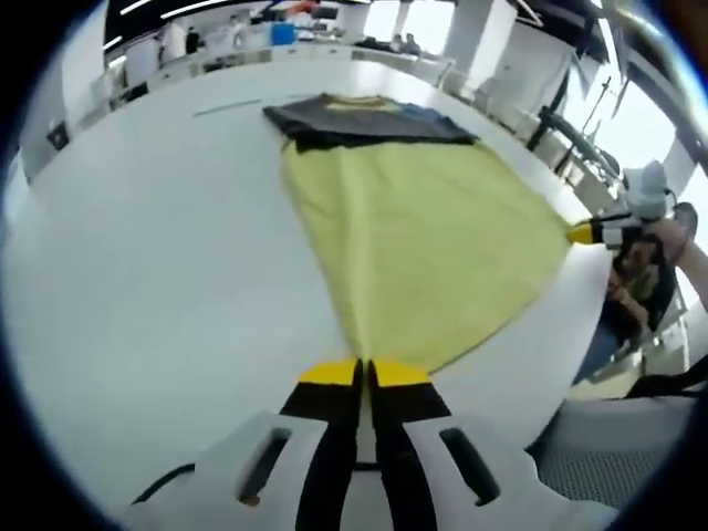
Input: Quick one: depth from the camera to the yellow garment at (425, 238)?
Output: ~0.176 m
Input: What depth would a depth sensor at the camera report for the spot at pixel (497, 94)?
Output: ~3.020 m
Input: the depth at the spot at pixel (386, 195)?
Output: ~0.196 m
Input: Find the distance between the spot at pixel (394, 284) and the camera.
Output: ~0.146 m
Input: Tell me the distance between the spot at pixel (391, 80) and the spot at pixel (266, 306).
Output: ~0.732 m
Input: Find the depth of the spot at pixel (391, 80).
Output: ~0.556 m
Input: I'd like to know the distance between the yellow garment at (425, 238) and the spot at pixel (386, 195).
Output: ~0.052 m
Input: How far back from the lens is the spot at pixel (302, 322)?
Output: ~0.123 m
